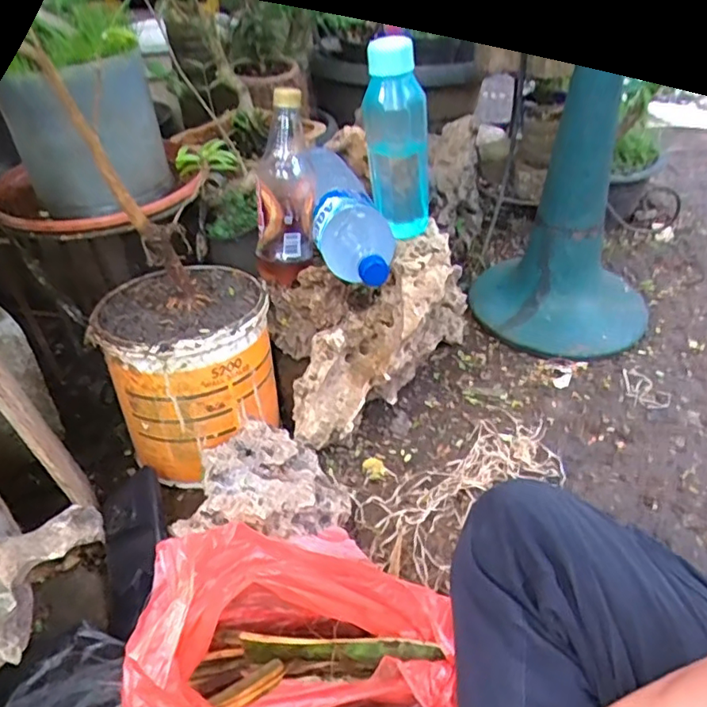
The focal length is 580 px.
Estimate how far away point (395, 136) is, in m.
0.671
